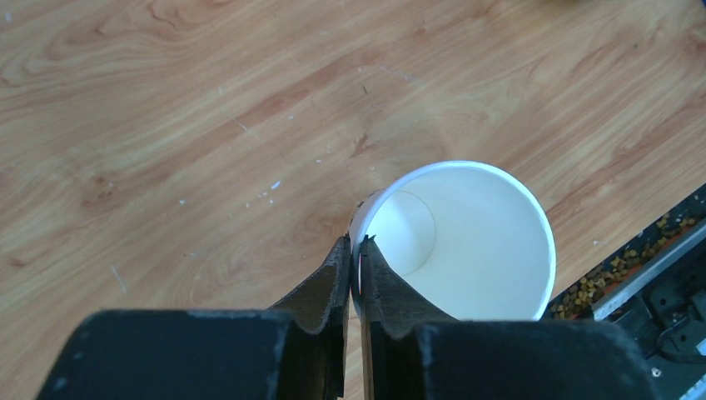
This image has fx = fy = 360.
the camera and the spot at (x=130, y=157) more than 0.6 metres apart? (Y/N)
N
